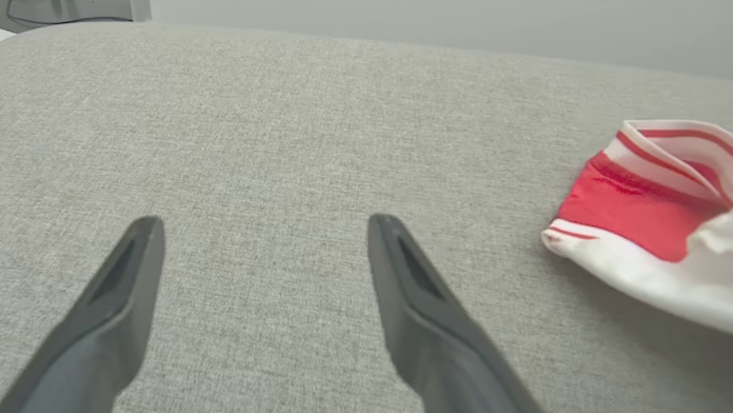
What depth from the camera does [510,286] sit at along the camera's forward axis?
0.213 metres

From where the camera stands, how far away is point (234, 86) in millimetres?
303

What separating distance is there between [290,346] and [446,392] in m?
0.113

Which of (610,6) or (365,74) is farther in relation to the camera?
(610,6)

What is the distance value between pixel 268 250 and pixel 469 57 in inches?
9.34

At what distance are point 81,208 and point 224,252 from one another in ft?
0.239

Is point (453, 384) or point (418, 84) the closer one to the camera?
point (453, 384)

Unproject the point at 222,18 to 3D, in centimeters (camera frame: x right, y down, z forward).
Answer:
(-17.8, -23.9, 62.4)

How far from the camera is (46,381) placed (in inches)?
2.35

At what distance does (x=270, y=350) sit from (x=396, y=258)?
0.324 feet

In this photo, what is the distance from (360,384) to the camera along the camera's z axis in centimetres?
17.4

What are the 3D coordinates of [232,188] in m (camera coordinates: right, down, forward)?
(-0.061, -0.009, 0.232)

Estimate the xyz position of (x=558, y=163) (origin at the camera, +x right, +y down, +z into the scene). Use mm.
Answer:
(91, -21, 276)

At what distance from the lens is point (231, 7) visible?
2.015 ft

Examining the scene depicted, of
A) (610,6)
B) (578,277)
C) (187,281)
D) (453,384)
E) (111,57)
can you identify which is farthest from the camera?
(610,6)

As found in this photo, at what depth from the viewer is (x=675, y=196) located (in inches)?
9.75

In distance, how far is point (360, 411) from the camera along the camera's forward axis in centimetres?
16.8

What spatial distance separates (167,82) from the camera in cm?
30.1

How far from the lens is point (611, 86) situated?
1.173ft

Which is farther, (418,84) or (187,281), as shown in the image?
(418,84)

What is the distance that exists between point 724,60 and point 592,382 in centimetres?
55.2

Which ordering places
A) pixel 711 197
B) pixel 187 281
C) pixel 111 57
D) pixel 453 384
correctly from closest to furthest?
pixel 453 384 → pixel 187 281 → pixel 711 197 → pixel 111 57

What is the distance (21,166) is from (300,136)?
0.475ft
